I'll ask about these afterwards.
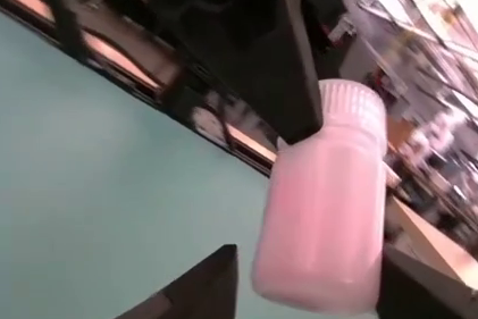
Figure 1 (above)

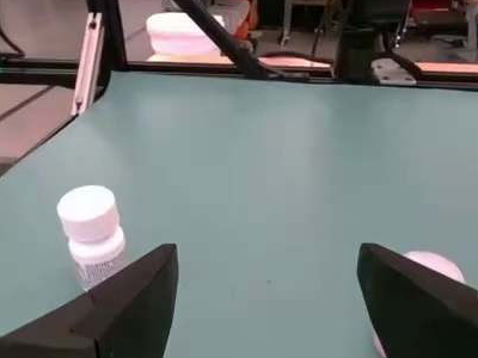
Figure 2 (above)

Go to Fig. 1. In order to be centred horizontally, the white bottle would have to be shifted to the left.
